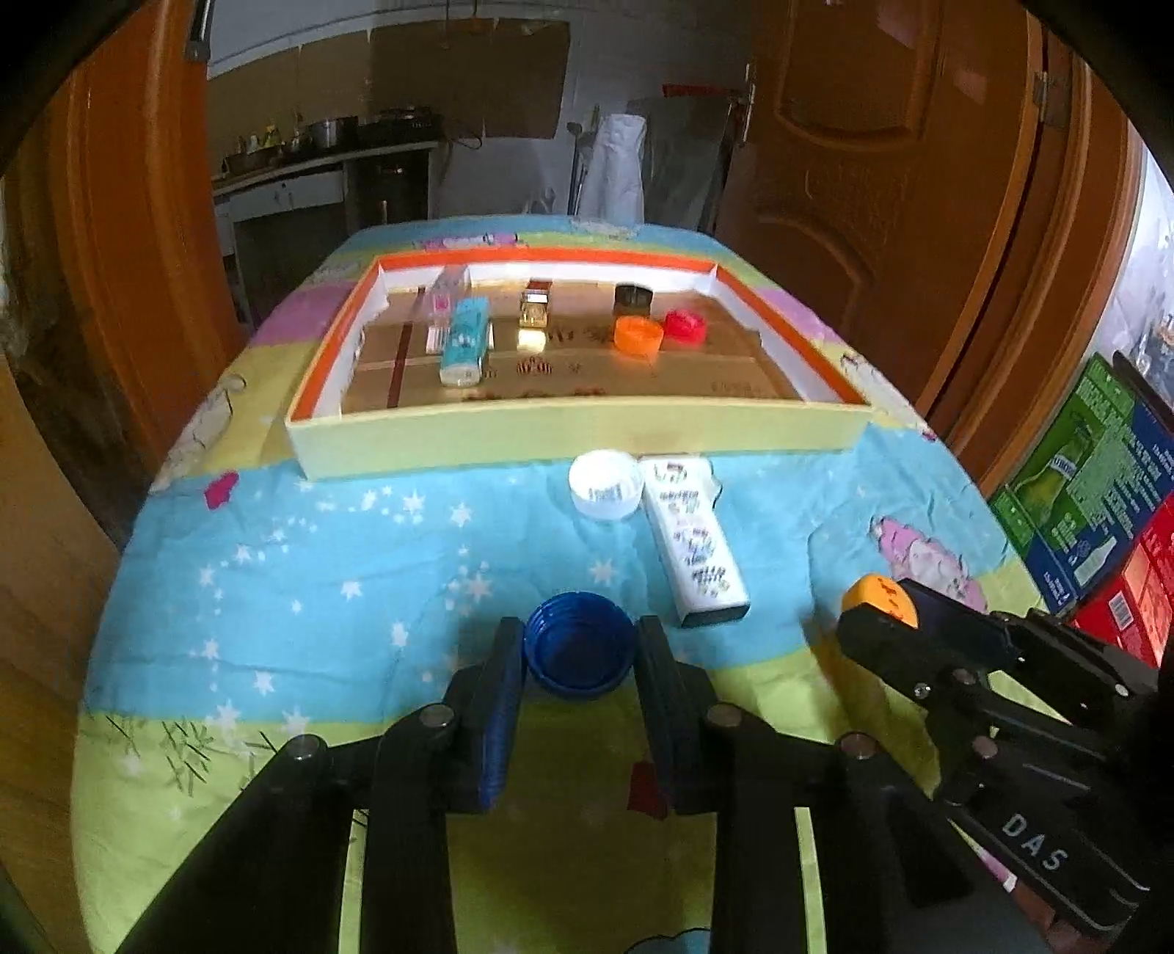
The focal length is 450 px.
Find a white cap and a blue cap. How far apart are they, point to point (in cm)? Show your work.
White cap: at (607, 483), depth ≈ 18.3 cm
Blue cap: at (579, 652), depth ≈ 12.5 cm
Gap in the image plane ≈ 5.3 cm
Depth gap = 18.3 − 12.5 = 5.8 cm
Distance = √(gap in the image plane² + depth gap²) = √(5.3² + 5.8²) = 7.9 cm
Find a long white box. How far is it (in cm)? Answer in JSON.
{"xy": [694, 539], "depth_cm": 16.8}
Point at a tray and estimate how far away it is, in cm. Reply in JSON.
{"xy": [573, 434], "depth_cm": 19.1}
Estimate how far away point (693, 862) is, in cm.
10.1
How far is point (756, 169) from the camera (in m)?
0.80
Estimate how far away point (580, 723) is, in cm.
12.9
